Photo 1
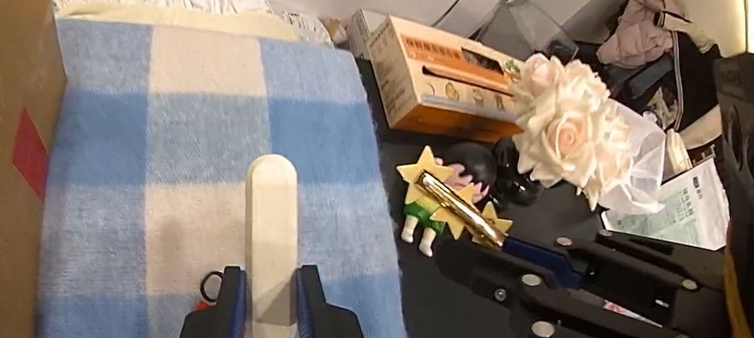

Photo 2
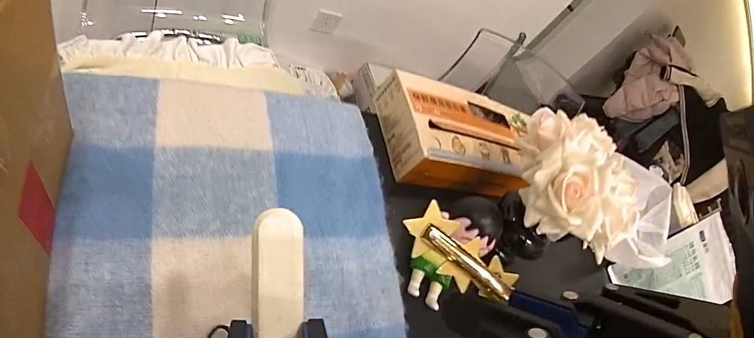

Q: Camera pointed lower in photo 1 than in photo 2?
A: Yes
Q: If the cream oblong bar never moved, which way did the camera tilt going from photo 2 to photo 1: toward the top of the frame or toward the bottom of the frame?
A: Toward the bottom of the frame
